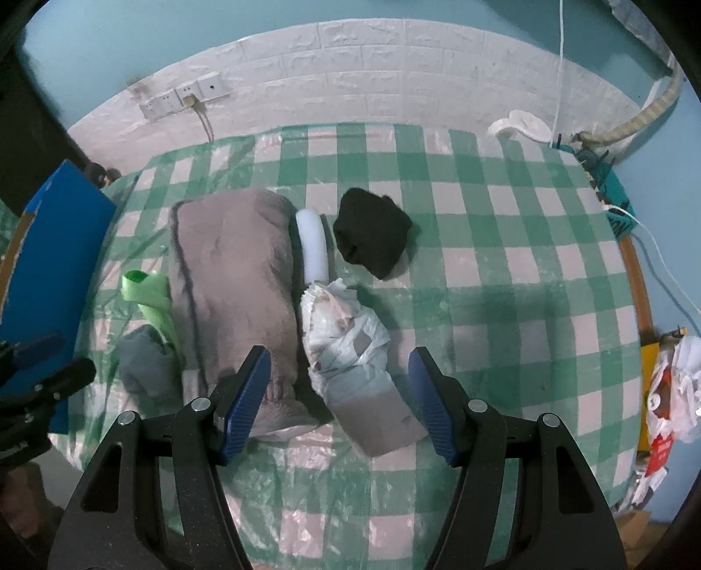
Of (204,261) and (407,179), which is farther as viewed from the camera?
(407,179)

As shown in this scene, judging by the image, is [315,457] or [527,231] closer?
[315,457]

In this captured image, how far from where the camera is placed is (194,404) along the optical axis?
7.3 centimetres

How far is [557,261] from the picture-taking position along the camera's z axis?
18.8 centimetres

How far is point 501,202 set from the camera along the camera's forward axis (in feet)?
0.719

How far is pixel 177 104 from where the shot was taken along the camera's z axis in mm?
583

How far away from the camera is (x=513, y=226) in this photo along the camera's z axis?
0.688 ft

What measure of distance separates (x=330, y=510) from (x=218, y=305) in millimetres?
160

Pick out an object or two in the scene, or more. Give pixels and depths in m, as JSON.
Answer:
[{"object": "bright green sock", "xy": [148, 298], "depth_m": 0.164}, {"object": "grey-blue sock", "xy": [145, 364], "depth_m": 0.146}, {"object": "folded grey garment", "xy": [236, 280], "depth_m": 0.177}, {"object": "white-and-grey patterned sock", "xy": [350, 342], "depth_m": 0.152}, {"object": "white roll", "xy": [313, 245], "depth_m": 0.213}]

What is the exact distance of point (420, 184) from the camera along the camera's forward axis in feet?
0.770

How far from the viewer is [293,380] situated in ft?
0.516

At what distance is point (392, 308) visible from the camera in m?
0.202

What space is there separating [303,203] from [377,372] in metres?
0.164

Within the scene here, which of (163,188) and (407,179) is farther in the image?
(163,188)

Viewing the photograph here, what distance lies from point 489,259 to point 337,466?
0.654ft

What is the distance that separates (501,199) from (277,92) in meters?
0.659

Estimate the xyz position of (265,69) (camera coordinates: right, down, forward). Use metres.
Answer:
(-0.189, -0.554, 0.517)

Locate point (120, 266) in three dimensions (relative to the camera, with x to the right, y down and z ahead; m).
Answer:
(-0.238, -0.019, 0.223)
